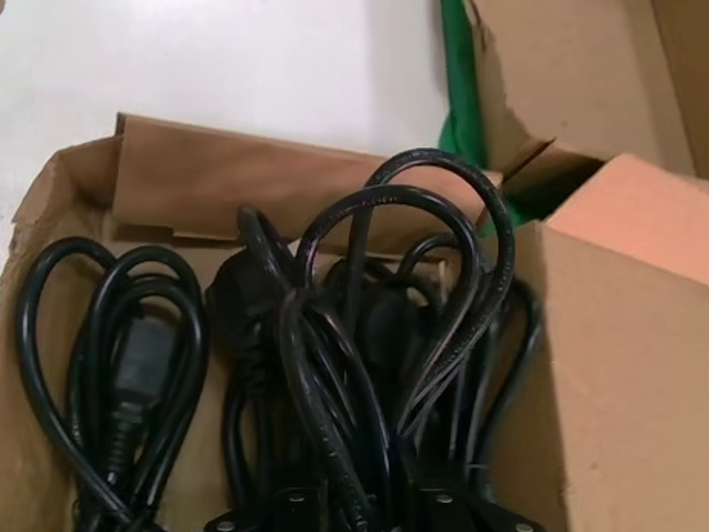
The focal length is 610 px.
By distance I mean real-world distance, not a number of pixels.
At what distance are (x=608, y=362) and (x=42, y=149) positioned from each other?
0.947 ft

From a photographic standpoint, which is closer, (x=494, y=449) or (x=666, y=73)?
(x=494, y=449)

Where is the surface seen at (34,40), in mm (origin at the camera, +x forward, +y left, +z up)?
(279, 156, 110)

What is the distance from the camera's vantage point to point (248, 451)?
0.252 m

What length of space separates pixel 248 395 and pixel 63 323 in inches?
3.15

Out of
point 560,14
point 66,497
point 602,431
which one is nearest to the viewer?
point 66,497

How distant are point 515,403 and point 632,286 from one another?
106 mm

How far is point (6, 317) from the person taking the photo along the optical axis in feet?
0.652

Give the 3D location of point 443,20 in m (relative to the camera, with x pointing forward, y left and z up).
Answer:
(0.386, -0.057, 0.159)

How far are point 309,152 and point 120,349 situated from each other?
0.355 feet

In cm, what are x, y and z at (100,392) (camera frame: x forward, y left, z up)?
(22.4, 9.6, -4.8)

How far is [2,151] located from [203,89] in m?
0.102

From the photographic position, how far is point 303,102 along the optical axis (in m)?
0.328

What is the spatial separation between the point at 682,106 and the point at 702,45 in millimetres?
44

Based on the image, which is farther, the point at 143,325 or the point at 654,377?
the point at 654,377

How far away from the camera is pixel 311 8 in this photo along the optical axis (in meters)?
0.352

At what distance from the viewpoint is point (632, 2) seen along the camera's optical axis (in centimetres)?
46.8

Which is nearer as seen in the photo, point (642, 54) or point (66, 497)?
point (66, 497)

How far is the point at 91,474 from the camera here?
0.203 m

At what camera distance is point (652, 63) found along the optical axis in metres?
0.451

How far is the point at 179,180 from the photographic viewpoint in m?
0.244

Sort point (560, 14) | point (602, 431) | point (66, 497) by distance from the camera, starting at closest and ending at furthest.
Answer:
point (66, 497)
point (602, 431)
point (560, 14)

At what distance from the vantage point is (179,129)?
0.226 meters
